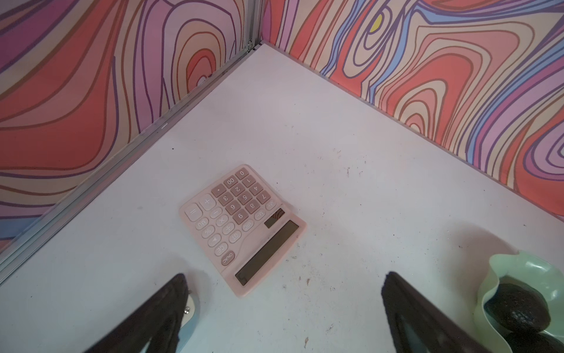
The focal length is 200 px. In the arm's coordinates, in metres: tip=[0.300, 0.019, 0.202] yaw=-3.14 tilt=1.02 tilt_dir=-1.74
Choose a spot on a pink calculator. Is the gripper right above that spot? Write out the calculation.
Pink calculator: pixel (245, 229)
Where the gripper would land: (246, 293)
Error right in the image ~ -0.006 m
Error up in the image ~ 0.070 m
Image right, in the arm's axes = (cos(yaw), sin(yaw)) = (cos(-3.14), sin(-3.14)) = (-1.000, -0.002)
Image up, in the arm's axes = (-sin(yaw), cos(yaw)) = (0.002, -1.000)
Move = error right * image right + error up * image up = -0.006 * (-1.000, -0.002) + 0.070 * (0.002, -1.000) = (0.006, -0.070) m
Target = tip + move = (0.300, 0.019) + (0.006, -0.070) = (0.306, -0.051) m
Distance to move = sqrt(0.006**2 + (-0.070)**2) = 0.070 m
Lined up (within 0.02 m)? 0.070 >= 0.02, so no
